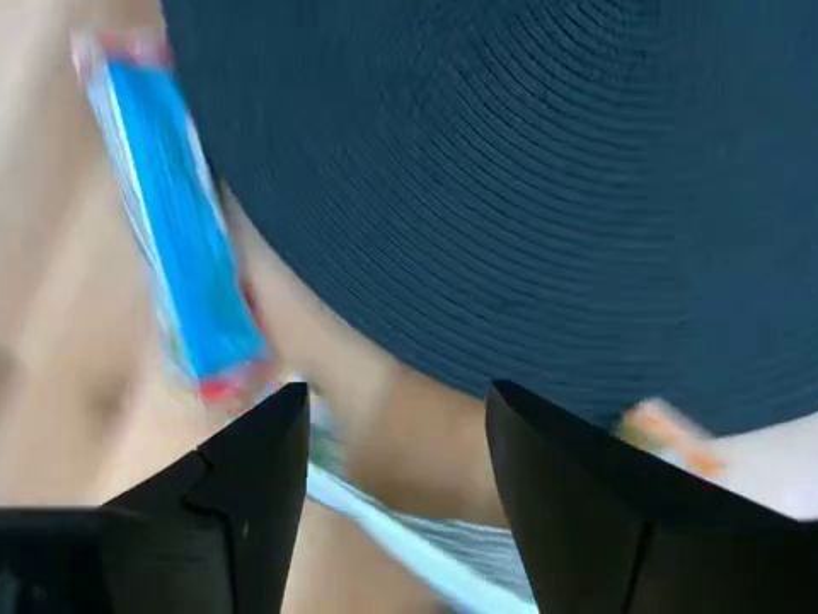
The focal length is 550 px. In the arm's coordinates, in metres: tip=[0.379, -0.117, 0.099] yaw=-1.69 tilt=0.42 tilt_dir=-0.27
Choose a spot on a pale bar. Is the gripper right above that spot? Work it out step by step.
Pale bar: pixel (389, 532)
Spot straight below the gripper: (361, 379)
Gap right in the image ≈ 0.010 m
Gap up in the image ≈ -0.056 m
Image right, in the arm's axes = (cos(yaw), sin(yaw)) = (cos(-1.69), sin(-1.69)) = (-0.119, -0.993)
Image up, in the arm's axes = (-sin(yaw), cos(yaw)) = (0.993, -0.119)
Move = gap right · image right + gap up · image up = 0.010 · (-0.119, -0.993) + (-0.056) · (0.993, -0.119) = (-0.057, -0.003) m
Goal = tip + move = (0.379, -0.117) + (-0.057, -0.003) = (0.322, -0.120) m
Length of the move = √((-0.057)² + (-0.003)²) = 0.057 m
Lined up (within 0.02 m)? 0.057 ≥ 0.02, so no
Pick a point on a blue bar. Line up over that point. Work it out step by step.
Blue bar: pixel (171, 239)
Spot straight below the gripper: (361, 379)
Gap right in the image ≈ -0.068 m
Gap up in the image ≈ 0.050 m
Image right, in the arm's axes = (cos(yaw), sin(yaw)) = (cos(-1.69), sin(-1.69)) = (-0.119, -0.993)
Image up, in the arm's axes = (-sin(yaw), cos(yaw)) = (0.993, -0.119)
Move = gap right · image right + gap up · image up = -0.068 · (-0.119, -0.993) + 0.050 · (0.993, -0.119) = (0.058, 0.062) m
Goal = tip + move = (0.379, -0.117) + (0.058, 0.062) = (0.437, -0.055) m
Length of the move = √(0.058² + 0.062²) = 0.085 m
Lined up before moving (within 0.02 m)? 0.085 ≥ 0.02, so no
